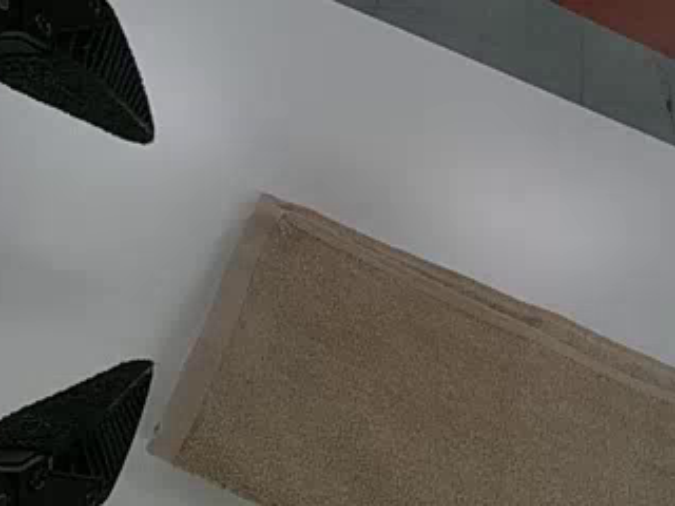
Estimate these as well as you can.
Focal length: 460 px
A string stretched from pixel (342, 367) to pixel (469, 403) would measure 0.082 m.
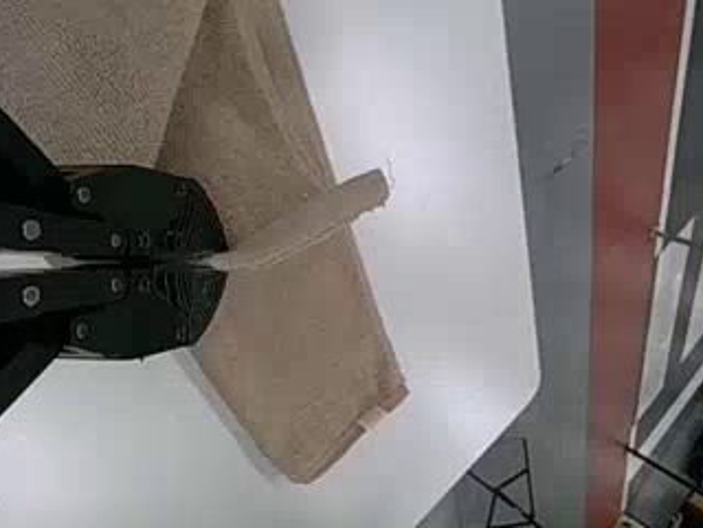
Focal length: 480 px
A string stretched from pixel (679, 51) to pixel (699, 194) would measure 1.403 m.
